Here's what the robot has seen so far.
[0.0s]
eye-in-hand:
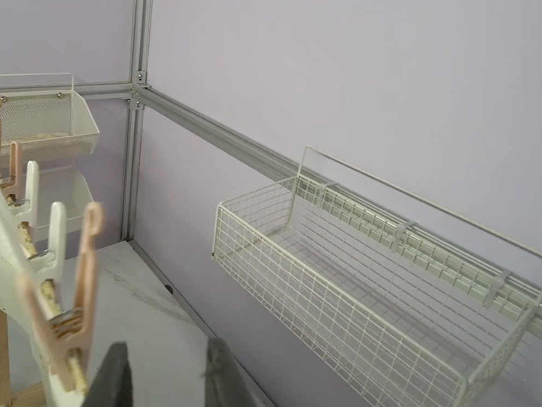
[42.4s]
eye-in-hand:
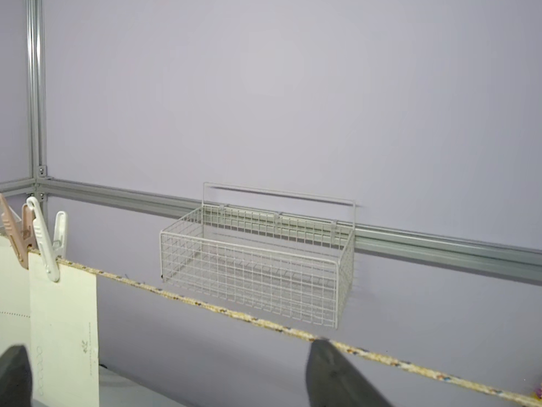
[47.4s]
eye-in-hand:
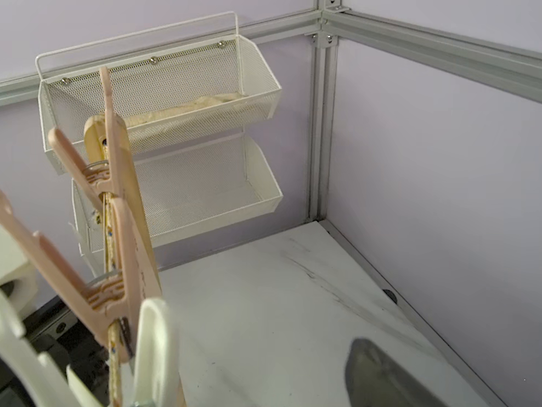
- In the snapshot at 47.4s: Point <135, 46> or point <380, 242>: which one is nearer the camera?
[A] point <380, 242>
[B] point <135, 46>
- B
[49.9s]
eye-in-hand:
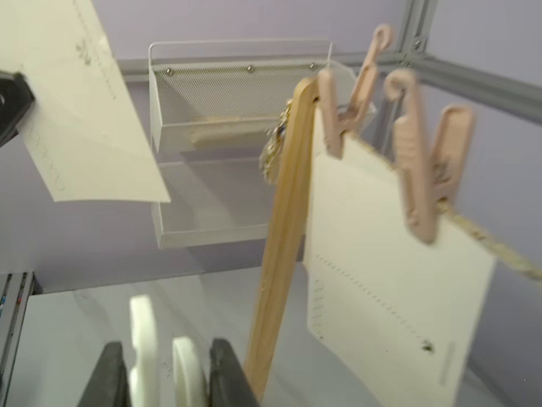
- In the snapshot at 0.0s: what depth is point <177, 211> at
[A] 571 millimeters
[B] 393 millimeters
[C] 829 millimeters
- C
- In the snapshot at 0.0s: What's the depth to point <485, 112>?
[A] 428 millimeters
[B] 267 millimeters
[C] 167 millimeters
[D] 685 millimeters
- A
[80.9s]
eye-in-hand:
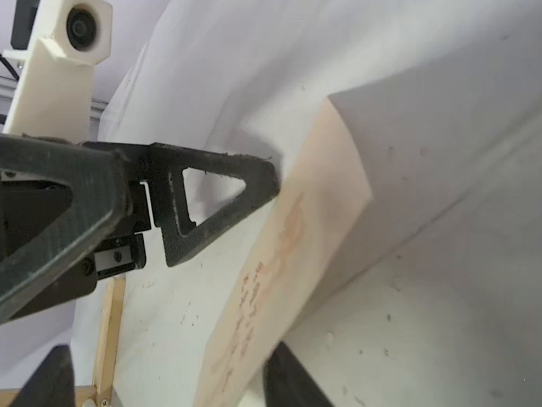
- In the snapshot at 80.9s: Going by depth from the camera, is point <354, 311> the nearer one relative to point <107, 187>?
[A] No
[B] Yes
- A
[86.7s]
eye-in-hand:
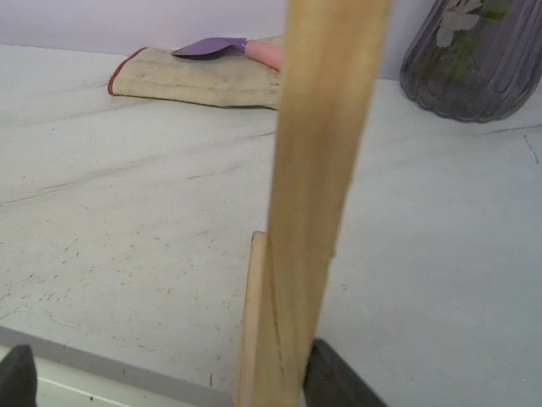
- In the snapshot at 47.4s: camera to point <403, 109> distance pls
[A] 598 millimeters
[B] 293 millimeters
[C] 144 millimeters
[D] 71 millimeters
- A
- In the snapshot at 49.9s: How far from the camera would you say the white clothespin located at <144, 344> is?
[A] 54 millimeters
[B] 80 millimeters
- B
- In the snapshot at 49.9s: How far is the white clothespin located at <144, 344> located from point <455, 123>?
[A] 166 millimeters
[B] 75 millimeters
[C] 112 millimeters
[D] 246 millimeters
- A
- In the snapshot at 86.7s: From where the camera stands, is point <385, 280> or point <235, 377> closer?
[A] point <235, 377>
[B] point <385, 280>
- A
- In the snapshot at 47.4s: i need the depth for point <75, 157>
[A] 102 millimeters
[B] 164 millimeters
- B
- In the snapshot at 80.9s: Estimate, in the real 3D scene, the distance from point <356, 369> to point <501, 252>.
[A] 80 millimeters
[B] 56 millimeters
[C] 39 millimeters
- B
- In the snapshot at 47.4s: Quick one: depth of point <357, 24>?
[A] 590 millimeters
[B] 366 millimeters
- A
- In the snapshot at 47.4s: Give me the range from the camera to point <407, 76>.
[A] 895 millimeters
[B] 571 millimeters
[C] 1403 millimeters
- B
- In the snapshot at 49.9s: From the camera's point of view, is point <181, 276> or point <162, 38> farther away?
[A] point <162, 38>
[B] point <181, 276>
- B
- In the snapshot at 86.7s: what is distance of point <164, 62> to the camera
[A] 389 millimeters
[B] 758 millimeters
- A
